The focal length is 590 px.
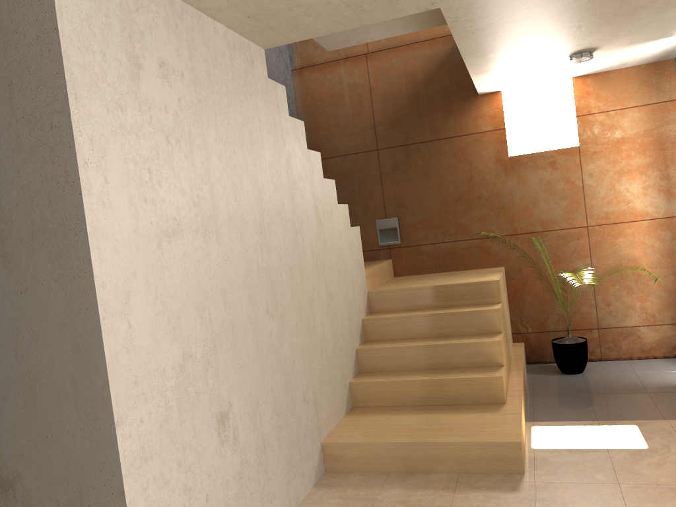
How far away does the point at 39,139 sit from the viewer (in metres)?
1.88

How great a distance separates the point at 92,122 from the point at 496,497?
252 cm

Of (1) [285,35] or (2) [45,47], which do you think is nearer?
(2) [45,47]

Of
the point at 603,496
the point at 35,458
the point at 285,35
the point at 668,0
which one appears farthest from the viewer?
the point at 668,0

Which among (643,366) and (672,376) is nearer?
(672,376)

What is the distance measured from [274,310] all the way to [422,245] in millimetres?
2827

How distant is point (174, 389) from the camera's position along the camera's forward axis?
7.18 ft

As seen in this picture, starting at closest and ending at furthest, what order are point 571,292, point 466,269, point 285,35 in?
point 285,35
point 571,292
point 466,269

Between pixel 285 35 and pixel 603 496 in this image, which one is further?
pixel 285 35

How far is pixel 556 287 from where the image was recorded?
5303mm

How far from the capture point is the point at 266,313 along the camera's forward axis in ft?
9.81

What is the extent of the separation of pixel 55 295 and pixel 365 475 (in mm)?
2165

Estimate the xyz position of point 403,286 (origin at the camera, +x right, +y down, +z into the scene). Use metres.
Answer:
(0.54, 0.27, 4.82)

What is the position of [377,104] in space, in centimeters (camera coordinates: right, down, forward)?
(38, -144, 568)

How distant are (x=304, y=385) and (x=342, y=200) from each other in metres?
2.83

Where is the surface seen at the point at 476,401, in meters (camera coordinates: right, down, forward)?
(0.91, 0.97, 3.86)

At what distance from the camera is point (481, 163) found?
5418mm

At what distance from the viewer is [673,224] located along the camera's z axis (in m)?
4.97

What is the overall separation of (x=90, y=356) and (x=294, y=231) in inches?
68.0

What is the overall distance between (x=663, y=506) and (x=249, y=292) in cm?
215

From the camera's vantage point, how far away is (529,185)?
5308 millimetres

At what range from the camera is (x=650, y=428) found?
11.6ft

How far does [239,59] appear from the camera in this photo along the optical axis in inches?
119
